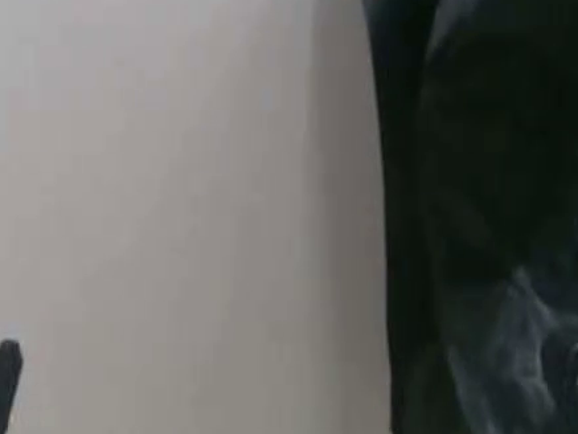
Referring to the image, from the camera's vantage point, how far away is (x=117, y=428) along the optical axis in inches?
17.87

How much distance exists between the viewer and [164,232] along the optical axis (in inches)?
17.91

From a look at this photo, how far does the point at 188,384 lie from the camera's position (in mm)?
465

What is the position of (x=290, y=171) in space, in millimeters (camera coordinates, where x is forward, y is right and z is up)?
(474, 0, 24)

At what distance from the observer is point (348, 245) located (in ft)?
1.58

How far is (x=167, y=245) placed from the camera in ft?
1.50

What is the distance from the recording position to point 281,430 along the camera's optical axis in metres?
0.48

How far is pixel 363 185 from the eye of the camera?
482mm

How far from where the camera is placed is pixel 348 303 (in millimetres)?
484

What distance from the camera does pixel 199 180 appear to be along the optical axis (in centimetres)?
45.8

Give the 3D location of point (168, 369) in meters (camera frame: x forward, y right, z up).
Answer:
(0.461, -0.089, -0.084)

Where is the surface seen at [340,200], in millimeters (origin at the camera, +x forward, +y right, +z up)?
(480, 36, 8)
